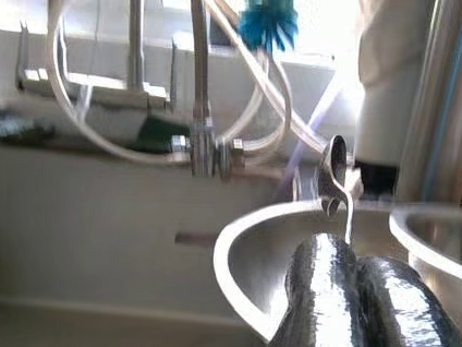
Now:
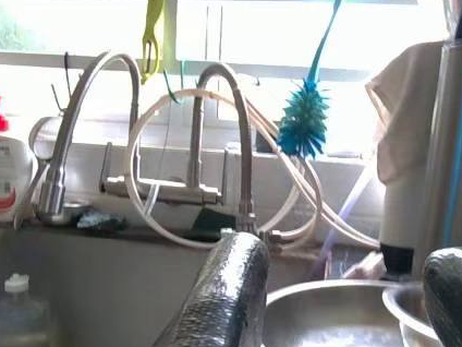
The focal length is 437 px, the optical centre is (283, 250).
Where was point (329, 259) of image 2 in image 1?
[297, 176]
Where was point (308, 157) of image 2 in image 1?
[277, 53]
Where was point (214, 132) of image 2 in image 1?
[157, 18]
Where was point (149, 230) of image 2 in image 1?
[85, 141]
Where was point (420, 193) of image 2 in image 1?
[405, 100]
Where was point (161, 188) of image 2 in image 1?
[95, 89]
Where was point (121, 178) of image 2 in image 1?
[43, 74]
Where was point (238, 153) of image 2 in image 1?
[189, 47]
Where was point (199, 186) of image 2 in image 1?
[143, 86]
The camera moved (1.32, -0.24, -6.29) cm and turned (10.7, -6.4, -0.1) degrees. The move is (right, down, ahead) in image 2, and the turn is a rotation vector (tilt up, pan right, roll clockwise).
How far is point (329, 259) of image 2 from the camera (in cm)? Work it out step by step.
In image 1: (297, 176)
Lens distortion: small
With the camera's turn undone = (297, 176) rotated by (-10.7, 6.4, 0.1) degrees = (346, 258)
Disparity in x = 346 − 329 = 17 px
Pixels from centre = 346 − 283 = 63 px
Depth = (focal length × move right − pixels from centre × move ahead) / disparity = (437 × 1.32 − 63 × (-6.29)) / 17 = (576.84 − (-396.27)) / 17 = 973.11 / 17 = 57.2 cm
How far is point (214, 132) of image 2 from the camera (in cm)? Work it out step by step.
In image 1: (157, 18)
Lens distortion: small
With the camera's turn undone = (157, 18) rotated by (-10.7, 6.4, 0.1) degrees = (216, 118)
Disparity in y = 118 − 132 = -14 px
Pixels from centre = 118 − 250 = -132 px
Depth = (focal length × move down − pixels from centre × move ahead) / disparity = (437 × (-0.24) − (-132) × (-6.29)) / (-14) = (-104.88 − 830.28) / (-14) = -935.16 / (-14) = 66.8 cm
